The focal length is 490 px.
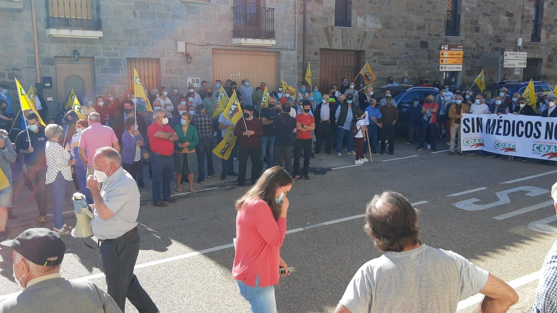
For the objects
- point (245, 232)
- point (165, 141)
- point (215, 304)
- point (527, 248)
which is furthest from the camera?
point (165, 141)

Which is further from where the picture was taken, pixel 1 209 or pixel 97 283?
pixel 1 209

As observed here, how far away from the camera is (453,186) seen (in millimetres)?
10907

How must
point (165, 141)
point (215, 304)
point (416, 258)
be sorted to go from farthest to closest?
1. point (165, 141)
2. point (215, 304)
3. point (416, 258)

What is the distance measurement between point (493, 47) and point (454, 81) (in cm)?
356

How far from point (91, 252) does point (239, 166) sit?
16.6 ft

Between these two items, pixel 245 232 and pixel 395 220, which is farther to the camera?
pixel 245 232

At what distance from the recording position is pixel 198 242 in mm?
7414

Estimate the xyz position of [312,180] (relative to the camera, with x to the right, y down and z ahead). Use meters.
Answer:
(0.83, 0.59, 12.09)

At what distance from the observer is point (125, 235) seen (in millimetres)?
4439

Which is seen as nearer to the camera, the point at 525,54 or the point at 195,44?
the point at 195,44

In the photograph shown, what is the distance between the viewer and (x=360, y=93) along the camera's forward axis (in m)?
20.7

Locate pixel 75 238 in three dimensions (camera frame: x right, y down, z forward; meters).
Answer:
(-3.18, 1.28, 7.70)

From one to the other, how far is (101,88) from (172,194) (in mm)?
6607

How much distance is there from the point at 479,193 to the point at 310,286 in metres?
5.90

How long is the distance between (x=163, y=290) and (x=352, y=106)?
10735mm

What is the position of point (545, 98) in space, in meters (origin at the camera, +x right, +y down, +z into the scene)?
(8.17, -1.78, 15.13)

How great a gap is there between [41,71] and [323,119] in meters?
8.55

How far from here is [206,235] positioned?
771 centimetres

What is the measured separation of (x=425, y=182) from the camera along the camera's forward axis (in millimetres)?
11423

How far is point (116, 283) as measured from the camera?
4423mm

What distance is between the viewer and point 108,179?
4.43 m

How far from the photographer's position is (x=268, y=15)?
18743mm
